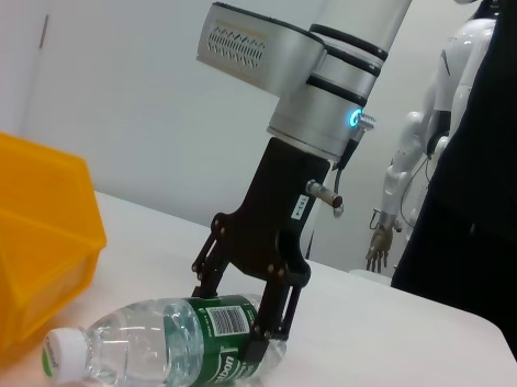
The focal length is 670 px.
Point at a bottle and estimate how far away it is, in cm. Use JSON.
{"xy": [161, 342], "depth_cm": 43.9}
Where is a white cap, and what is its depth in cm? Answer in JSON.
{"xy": [66, 348], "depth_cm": 40.7}
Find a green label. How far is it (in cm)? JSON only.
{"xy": [227, 316], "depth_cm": 47.0}
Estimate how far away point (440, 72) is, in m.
2.08
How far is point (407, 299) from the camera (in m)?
0.76
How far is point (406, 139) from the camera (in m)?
2.31
